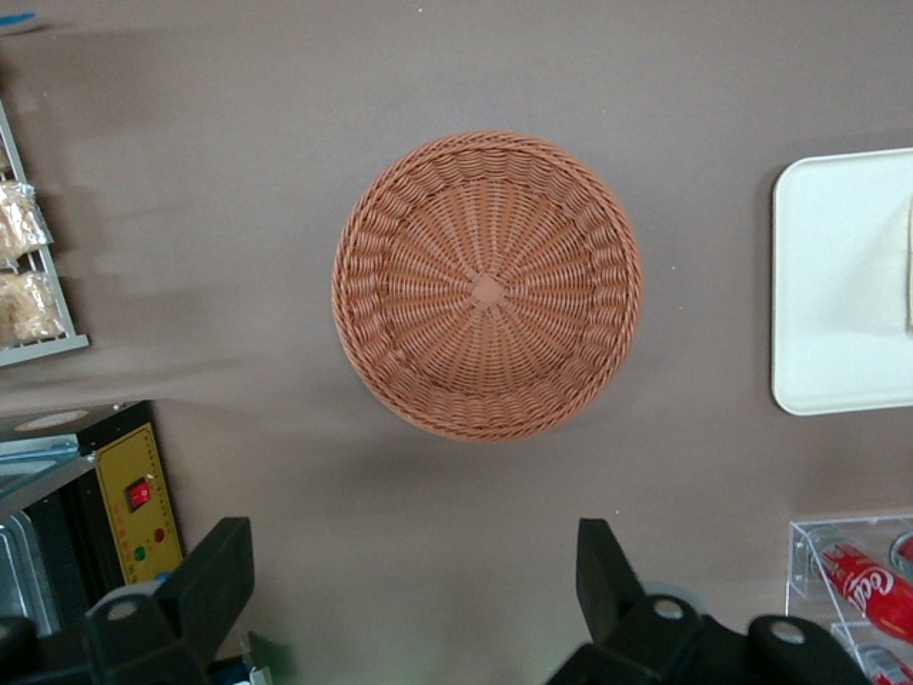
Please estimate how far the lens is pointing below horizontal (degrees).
81

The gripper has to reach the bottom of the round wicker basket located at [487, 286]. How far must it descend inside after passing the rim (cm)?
4

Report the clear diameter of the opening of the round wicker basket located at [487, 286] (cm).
27

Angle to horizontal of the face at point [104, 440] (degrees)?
90

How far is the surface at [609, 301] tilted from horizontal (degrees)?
56

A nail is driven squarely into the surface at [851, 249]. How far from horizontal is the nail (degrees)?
90

